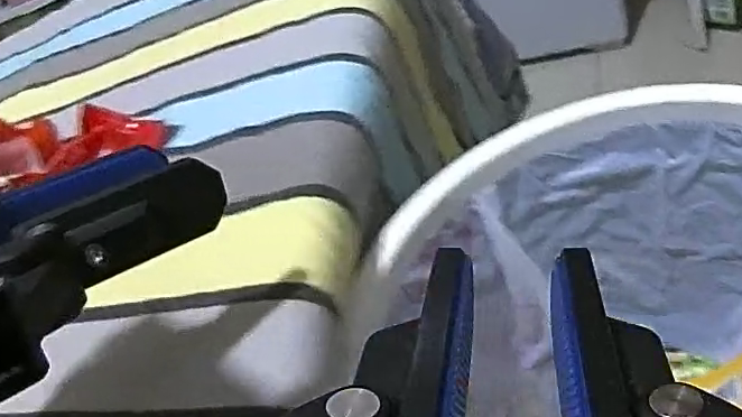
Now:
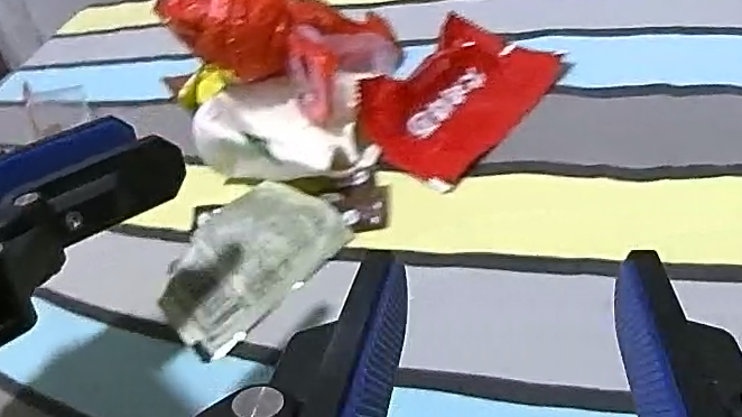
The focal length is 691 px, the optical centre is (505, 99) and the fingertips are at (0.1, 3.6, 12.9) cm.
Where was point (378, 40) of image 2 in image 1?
[28, 142]
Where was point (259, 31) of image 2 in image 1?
out of view
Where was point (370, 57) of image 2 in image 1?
[22, 159]
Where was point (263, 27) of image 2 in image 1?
out of view
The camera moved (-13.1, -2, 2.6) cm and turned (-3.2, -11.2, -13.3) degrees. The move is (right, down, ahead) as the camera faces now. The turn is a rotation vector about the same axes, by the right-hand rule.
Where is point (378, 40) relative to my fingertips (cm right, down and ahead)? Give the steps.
In image 1: (28, 142)
Lens distortion: too large to triangulate
Estimated depth ≈ 32.8 cm
Right of the camera = (x - centre x) * depth / focal length = (378 - 505) * 32.8 / 691 = -6.0 cm
Down from the camera = (y - centre y) * depth / focal length = (40 - 99) * 32.8 / 691 = -2.8 cm
From the fingertips = (right, down, depth) - fingertips = (-6.0, -2.8, 32.8) - (0.1, 3.6, 12.9) = (-6.1, -6.4, 19.9) cm
Between the fingers? no
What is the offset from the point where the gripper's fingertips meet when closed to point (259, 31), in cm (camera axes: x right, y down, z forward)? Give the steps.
In image 1: out of view, so can't triangulate
Estimated depth ≈ 30.0 cm
Right of the camera ≈ -11.2 cm
Down from the camera ≈ -3.1 cm
From the fingertips = (right, down, depth) - fingertips = (-11.2, -3.1, 30.0) - (0.1, 3.6, 12.9) = (-11.3, -6.7, 17.1) cm
Between the fingers? no
